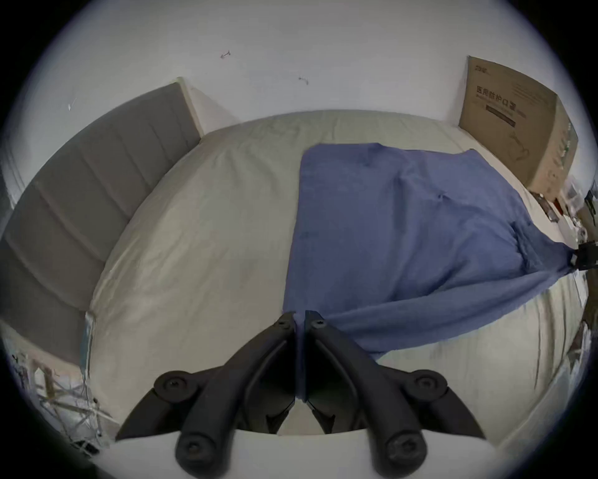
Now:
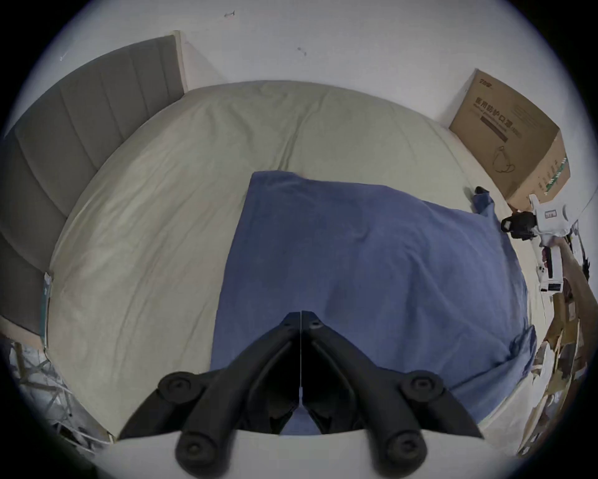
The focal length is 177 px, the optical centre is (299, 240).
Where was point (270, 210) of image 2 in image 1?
[306, 253]
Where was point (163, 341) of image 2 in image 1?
hidden
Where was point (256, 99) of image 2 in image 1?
[271, 137]
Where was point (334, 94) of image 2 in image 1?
[343, 119]
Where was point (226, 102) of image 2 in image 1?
[244, 143]
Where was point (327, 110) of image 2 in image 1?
[341, 138]
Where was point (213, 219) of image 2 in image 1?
[254, 266]
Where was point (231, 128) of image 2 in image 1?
[254, 172]
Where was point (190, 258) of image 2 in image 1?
[237, 303]
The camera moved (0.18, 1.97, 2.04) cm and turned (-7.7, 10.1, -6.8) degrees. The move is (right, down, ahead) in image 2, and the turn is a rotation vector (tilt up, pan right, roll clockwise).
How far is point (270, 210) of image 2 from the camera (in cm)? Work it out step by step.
In image 1: (306, 253)
Lens distortion: small
Without the rotation = (306, 253) rotated by (7.7, -10.1, 6.8) degrees = (274, 228)
Parallax in y = 228 − 210 = 18 px
Pixels from centre = 228 − 240 = -12 px
Depth = (focal length × move down − pixels from centre × move ahead) / parallax = (177 × 1.97 − (-12) × 2.04) / 18 = (348.69 − (-24.48)) / 18 = 373.17 / 18 = 20.7 cm
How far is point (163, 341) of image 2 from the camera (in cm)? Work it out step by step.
In image 1: hidden, so can't triangulate
Estimated depth ≈ 12.2 cm
